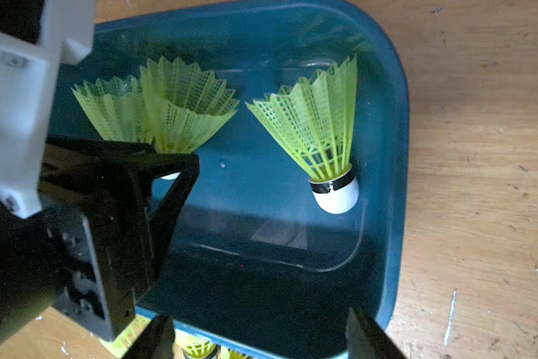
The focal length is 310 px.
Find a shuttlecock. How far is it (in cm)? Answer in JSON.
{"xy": [306, 114], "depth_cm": 15.2}
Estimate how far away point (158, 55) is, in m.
0.214
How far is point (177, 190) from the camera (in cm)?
17.5
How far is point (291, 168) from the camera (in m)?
0.203
